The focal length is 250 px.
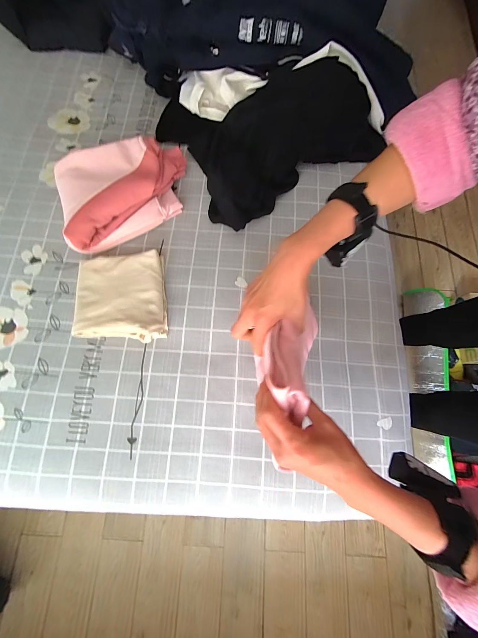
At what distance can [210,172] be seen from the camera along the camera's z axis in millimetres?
593

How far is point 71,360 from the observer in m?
0.501

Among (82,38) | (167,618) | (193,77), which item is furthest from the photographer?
(167,618)

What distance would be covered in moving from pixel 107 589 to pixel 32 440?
0.790 metres

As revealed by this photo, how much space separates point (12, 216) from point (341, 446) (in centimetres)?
80.4

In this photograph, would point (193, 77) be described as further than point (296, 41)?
Yes

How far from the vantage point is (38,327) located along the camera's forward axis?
1.713 feet

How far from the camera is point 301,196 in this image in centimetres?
61.8

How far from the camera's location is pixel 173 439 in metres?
0.470

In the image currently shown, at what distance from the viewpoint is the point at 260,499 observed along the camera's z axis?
1.474 feet

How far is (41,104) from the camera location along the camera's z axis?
679 mm

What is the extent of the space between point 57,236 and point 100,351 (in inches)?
11.75

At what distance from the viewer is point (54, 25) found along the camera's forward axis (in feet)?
2.196

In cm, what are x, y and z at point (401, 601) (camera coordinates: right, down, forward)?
(57.2, 99.0, 87.5)

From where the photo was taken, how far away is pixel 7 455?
0.459 m

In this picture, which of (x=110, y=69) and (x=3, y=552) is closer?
(x=110, y=69)

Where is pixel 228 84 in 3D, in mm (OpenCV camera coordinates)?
(-24, -550, 585)

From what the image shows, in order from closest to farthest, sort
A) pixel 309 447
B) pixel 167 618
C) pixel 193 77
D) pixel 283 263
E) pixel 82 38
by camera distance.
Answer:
pixel 309 447 < pixel 283 263 < pixel 193 77 < pixel 82 38 < pixel 167 618

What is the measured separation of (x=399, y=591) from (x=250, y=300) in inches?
49.82

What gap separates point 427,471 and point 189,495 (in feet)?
1.232

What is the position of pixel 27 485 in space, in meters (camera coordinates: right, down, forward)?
(-0.380, 0.300, 0.448)

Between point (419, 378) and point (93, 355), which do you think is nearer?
point (93, 355)

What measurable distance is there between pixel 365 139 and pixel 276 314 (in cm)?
60.9
